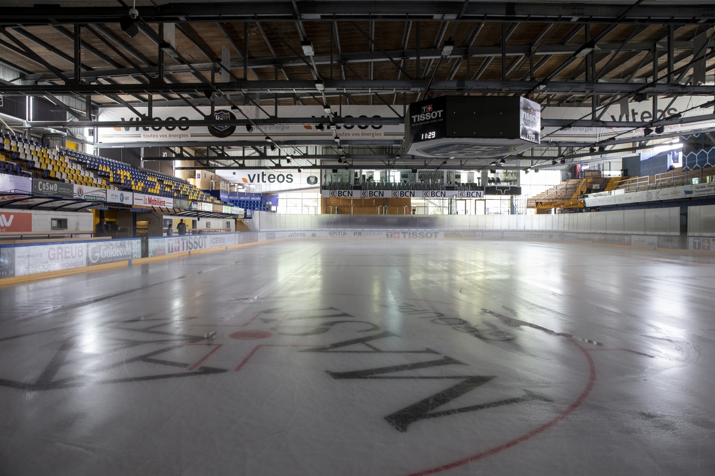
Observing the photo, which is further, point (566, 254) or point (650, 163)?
point (650, 163)

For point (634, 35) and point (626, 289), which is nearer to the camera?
point (626, 289)

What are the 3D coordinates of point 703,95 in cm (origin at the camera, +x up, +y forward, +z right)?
(593, 1507, 1442)

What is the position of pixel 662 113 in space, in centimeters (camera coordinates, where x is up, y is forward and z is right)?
(513, 1491, 1258)

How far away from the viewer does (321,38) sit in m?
12.2

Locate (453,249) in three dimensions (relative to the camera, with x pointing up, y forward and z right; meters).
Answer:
(-0.71, 22.39, 5.94)

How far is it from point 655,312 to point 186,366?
267 inches

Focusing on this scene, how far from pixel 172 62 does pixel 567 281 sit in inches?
611

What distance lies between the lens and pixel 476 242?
1305 inches

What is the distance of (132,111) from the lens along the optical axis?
535 inches

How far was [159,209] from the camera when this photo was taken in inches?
799

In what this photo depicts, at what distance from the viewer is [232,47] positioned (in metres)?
12.9

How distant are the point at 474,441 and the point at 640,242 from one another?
29306mm

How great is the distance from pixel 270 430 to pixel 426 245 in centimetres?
2494

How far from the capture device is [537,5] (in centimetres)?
852

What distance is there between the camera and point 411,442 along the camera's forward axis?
2.23 meters

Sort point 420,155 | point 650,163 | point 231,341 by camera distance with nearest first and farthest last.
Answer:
point 231,341 → point 420,155 → point 650,163

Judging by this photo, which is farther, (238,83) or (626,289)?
(238,83)

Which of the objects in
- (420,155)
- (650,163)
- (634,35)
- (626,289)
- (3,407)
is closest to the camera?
(3,407)

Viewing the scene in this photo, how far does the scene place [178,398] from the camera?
2787 mm

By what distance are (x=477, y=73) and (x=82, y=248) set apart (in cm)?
1617

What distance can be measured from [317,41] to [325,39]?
1.11 ft

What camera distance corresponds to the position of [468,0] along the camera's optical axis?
8.08 metres
